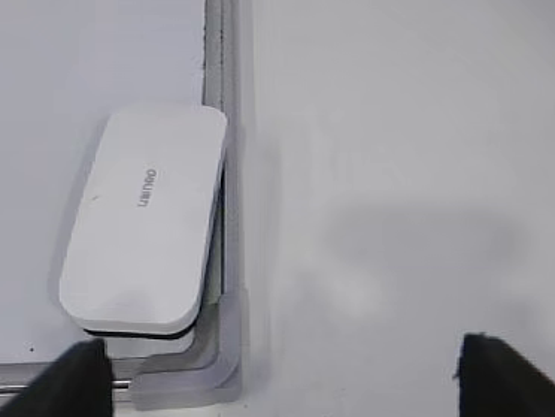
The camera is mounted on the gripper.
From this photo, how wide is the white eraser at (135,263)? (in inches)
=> Somewhere near 2.5 in.
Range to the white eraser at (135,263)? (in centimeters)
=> Close to 32.5 cm.
